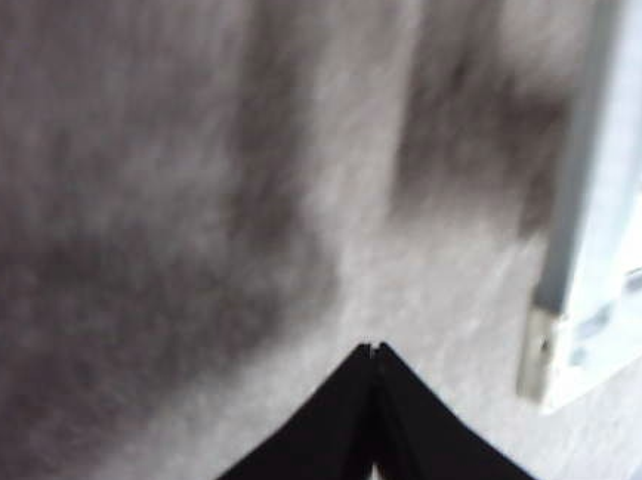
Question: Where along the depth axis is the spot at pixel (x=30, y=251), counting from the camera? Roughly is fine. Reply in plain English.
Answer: Seen from the camera, the spot at pixel (x=30, y=251) lies at a depth of 4 inches.

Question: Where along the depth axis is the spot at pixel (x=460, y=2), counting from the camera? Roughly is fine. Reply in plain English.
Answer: Seen from the camera, the spot at pixel (x=460, y=2) lies at a depth of 6 inches.

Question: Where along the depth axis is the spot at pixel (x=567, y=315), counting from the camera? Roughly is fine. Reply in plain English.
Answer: Seen from the camera, the spot at pixel (x=567, y=315) lies at a depth of 4 inches.

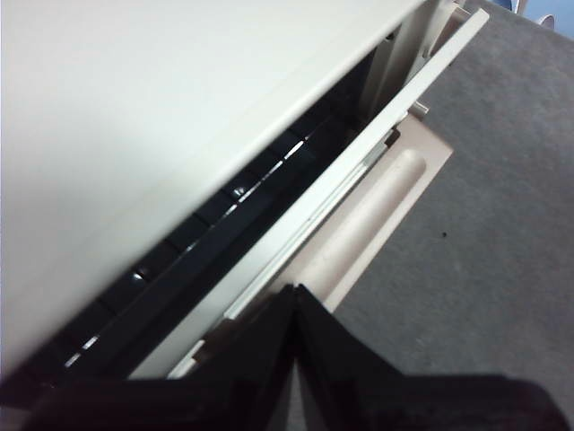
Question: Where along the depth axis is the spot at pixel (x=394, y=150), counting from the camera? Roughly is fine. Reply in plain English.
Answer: Seen from the camera, the spot at pixel (x=394, y=150) lies at a depth of 7 inches.

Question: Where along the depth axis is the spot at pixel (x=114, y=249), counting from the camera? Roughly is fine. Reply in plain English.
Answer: Seen from the camera, the spot at pixel (x=114, y=249) lies at a depth of 4 inches.

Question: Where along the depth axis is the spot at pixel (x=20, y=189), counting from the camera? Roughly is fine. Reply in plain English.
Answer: Seen from the camera, the spot at pixel (x=20, y=189) lies at a depth of 5 inches.

